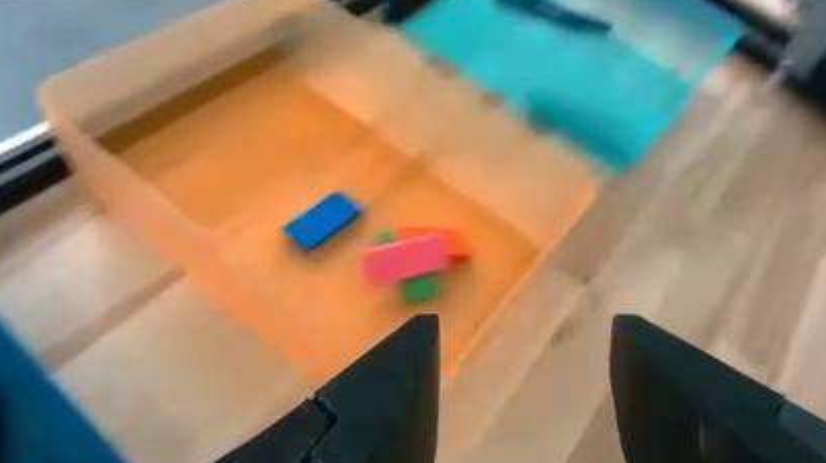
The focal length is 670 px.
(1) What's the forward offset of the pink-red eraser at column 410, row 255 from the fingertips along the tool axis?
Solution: roughly 26.1 cm
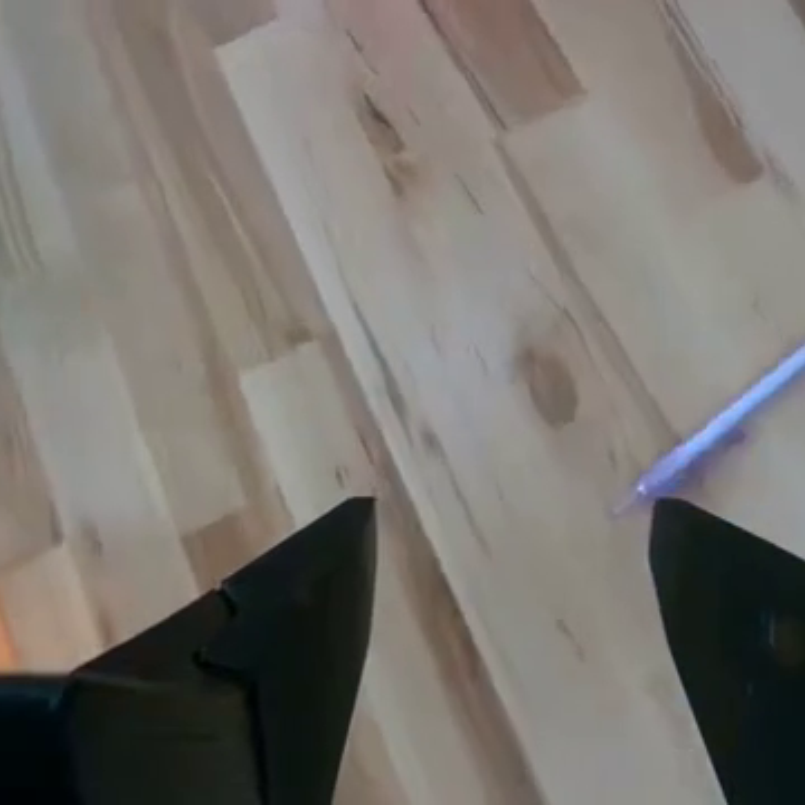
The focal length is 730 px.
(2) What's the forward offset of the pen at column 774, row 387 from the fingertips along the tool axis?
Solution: roughly 15.1 cm
